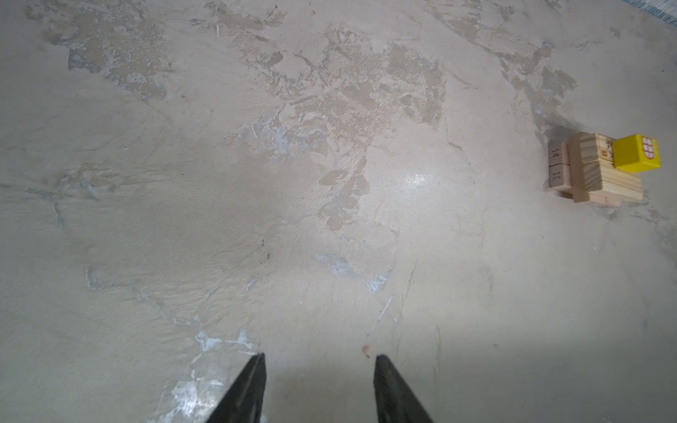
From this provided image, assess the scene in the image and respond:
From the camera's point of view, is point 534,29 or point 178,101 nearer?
point 178,101

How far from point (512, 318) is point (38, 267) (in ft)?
1.302

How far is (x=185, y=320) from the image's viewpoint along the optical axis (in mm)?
176

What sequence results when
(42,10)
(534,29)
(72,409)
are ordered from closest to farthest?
(72,409)
(42,10)
(534,29)

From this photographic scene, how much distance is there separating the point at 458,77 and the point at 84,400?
424 millimetres

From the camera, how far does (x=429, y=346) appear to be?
0.763 ft

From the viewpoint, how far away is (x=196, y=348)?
6.91 inches

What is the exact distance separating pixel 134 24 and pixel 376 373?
0.968 feet

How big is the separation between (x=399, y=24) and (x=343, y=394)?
1.150ft

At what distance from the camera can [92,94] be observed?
0.176m

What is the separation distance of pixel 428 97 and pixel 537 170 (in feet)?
0.510

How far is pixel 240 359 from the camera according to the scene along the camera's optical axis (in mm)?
184

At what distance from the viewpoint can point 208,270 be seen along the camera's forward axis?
18.5 centimetres

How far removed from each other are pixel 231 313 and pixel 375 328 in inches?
4.72

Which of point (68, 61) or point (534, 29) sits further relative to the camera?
point (534, 29)

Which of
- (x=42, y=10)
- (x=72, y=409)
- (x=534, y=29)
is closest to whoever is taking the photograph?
(x=72, y=409)

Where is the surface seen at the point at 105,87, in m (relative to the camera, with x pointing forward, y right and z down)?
(0.179, -0.186, -0.092)

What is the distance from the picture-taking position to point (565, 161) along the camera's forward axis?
30.2cm

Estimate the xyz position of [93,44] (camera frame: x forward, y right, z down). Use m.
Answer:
(0.181, -0.200, -0.127)

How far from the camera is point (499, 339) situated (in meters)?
0.256

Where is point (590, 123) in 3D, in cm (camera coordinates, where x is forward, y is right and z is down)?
(35.1, 33.3, -11.0)

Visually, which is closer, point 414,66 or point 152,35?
point 152,35

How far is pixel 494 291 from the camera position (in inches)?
10.37
